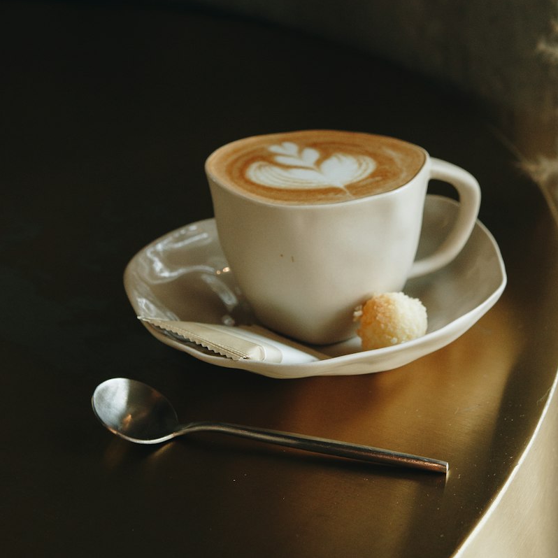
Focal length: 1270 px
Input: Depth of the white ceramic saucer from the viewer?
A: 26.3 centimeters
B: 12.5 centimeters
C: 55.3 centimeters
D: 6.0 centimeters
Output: C
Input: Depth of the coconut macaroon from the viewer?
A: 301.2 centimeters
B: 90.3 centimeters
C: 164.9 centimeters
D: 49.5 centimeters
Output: D
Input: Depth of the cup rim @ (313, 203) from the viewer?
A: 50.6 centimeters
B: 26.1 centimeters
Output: A
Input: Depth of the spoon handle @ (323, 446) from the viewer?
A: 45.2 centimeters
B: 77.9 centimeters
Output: A
